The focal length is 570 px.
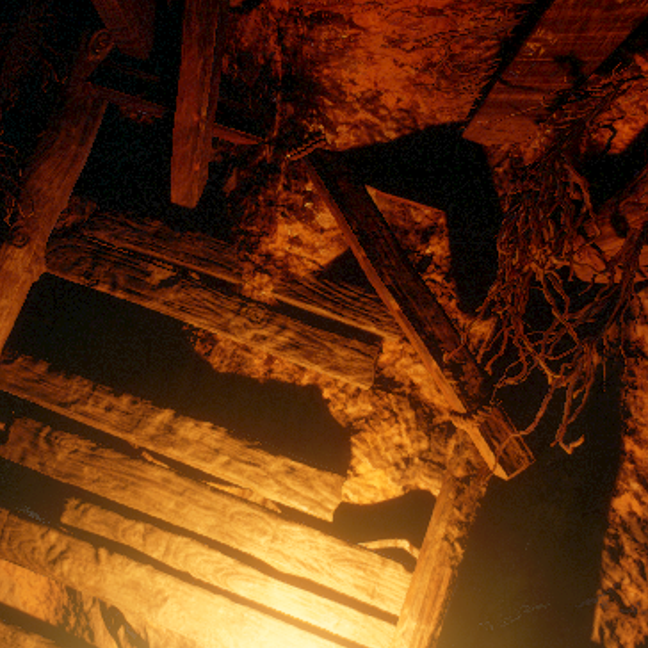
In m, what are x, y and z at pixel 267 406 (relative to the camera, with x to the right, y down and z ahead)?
(-0.33, 0.46, 3.27)

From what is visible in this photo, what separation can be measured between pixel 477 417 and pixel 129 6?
254cm

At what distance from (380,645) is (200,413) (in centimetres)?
148

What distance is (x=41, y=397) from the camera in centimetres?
305

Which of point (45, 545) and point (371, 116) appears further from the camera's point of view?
point (45, 545)

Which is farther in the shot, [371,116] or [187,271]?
[187,271]

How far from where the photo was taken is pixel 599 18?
71.1 inches

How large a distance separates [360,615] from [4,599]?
7.43ft

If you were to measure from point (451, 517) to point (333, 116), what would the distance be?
1.97 meters

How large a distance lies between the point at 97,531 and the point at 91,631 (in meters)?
0.93

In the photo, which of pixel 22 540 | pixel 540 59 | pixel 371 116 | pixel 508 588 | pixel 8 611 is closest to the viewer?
pixel 540 59

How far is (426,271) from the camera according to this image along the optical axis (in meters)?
3.11

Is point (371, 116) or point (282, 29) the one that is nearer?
point (282, 29)

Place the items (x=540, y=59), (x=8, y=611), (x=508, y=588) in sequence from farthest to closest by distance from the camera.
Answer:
1. (x=8, y=611)
2. (x=508, y=588)
3. (x=540, y=59)

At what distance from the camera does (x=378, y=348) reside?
3.14 metres

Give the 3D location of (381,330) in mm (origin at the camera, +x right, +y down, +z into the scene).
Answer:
(298, 20, 3151)

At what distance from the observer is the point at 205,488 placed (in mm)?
3065

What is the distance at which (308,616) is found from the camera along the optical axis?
305cm

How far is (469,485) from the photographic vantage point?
2.85 meters

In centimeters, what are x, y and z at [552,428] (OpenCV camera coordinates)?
(117, 52, 313)

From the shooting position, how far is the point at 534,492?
318cm

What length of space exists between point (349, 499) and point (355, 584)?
41cm

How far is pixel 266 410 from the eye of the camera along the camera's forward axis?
3.27m
